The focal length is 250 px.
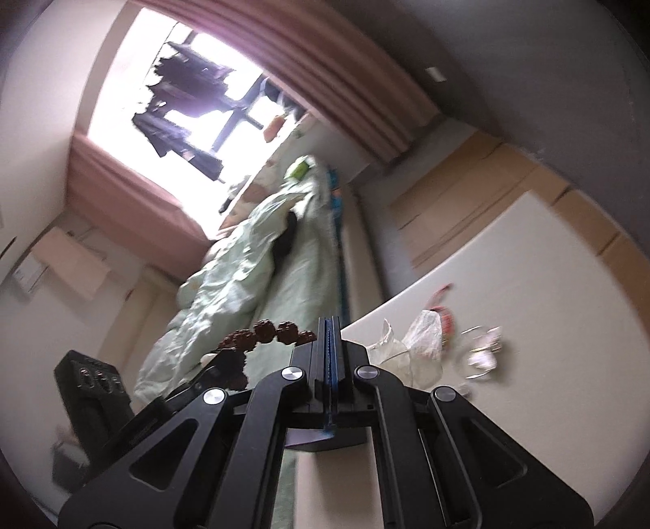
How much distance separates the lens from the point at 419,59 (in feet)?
2.753

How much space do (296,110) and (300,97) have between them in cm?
25.9

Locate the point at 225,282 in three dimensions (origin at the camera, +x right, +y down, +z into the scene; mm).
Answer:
(-505, 109, 1187)

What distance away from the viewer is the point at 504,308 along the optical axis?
0.649 feet

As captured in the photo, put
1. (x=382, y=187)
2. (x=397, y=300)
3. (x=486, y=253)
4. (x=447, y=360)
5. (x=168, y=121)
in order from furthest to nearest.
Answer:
(x=168, y=121)
(x=382, y=187)
(x=397, y=300)
(x=486, y=253)
(x=447, y=360)

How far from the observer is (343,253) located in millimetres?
899

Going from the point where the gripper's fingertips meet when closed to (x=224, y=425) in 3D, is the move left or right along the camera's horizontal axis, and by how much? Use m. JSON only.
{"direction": "left", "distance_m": 0.031}

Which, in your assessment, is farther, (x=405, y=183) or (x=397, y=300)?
(x=405, y=183)

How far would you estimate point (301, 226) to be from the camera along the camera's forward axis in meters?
0.860

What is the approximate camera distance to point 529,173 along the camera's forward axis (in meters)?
0.652

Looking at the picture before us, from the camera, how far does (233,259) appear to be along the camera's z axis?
4.083ft

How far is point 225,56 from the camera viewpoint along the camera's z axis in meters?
1.598

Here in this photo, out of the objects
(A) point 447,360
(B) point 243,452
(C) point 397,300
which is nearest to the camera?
(B) point 243,452

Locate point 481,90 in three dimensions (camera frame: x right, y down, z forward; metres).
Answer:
(0.589, -0.643, 0.639)

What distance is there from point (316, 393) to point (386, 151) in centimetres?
158.3

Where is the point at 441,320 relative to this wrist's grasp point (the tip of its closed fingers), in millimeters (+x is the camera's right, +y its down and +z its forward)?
(130, 30, 127)

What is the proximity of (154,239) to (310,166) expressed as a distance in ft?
5.203

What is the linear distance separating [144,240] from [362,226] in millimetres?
1955

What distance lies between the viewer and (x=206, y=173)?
6.569ft

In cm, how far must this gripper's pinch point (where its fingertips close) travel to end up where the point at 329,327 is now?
1.7

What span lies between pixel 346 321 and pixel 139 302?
7.617ft

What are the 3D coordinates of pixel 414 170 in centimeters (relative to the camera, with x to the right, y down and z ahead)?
(50.9, -51.5, 130.0)

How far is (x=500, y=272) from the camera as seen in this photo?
22.0 centimetres

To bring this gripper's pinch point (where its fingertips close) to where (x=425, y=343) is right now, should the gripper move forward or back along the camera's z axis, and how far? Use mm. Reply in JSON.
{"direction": "forward", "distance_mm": 128}

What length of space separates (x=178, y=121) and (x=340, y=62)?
173.6cm

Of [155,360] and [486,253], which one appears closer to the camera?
[486,253]
